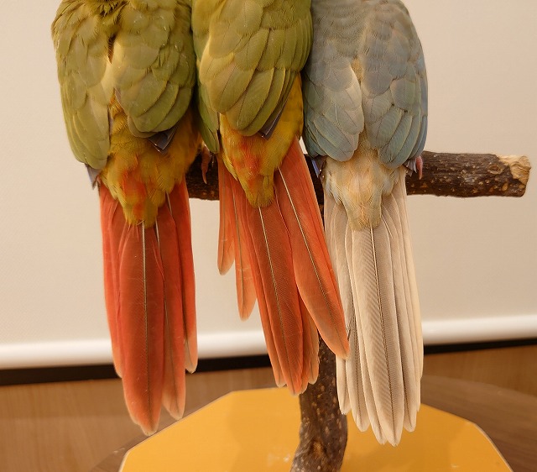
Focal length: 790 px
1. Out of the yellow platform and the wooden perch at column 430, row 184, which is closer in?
the wooden perch
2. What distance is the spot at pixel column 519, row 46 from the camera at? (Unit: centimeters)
The spot at pixel column 519, row 46 sits about 54.5 cm away.
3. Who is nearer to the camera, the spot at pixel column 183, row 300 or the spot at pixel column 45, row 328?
That would be the spot at pixel column 183, row 300.
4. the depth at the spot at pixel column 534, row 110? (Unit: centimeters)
About 56.5 cm.
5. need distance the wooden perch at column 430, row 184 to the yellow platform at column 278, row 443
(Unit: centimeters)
Roughly 18.2 cm.
